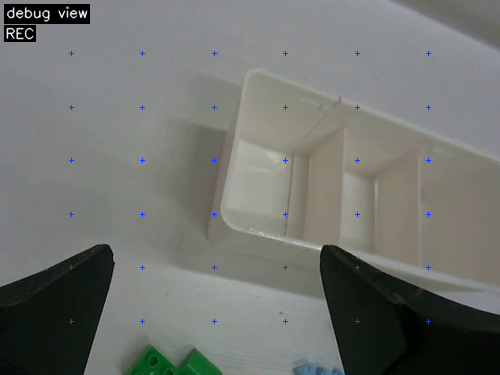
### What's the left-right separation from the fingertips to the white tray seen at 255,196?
2.8 cm right

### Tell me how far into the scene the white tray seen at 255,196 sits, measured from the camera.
Around 36.1 cm

